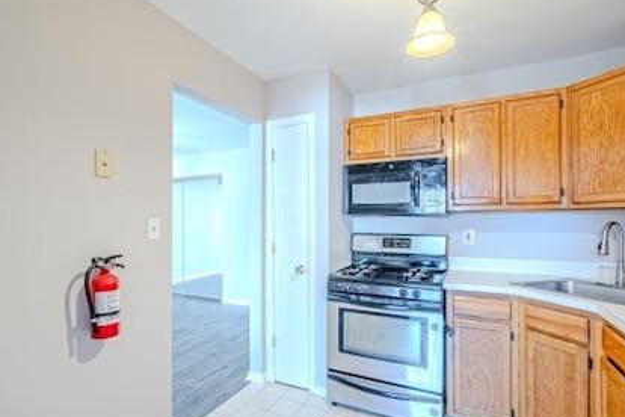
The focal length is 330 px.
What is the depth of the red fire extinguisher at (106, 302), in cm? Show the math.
Edge pixels: (105, 256), (99, 339)
Real size ≈ 35.9 cm
Apparent size = sqrt((105 - 99)^2 + (339 - 256)^2) = 83 px
Depth = focal length * real size / apparent size = 330 * 35.9 / 83 = 142.7 cm
